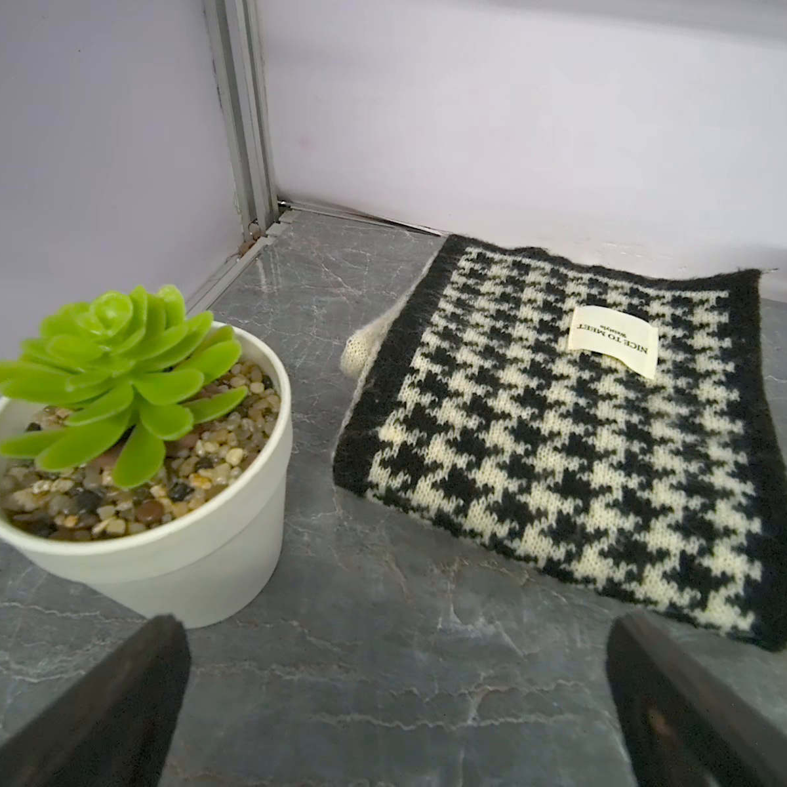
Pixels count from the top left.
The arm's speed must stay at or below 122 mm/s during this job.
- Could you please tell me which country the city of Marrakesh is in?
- Morocco
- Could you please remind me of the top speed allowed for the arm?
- The arm's top allowed speed is 122 mm/s.
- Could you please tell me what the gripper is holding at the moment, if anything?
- Nothing
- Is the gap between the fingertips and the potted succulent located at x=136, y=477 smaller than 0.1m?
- Yes.
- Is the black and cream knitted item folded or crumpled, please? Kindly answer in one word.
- Folded
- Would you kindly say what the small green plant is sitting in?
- A white pot with pebbles
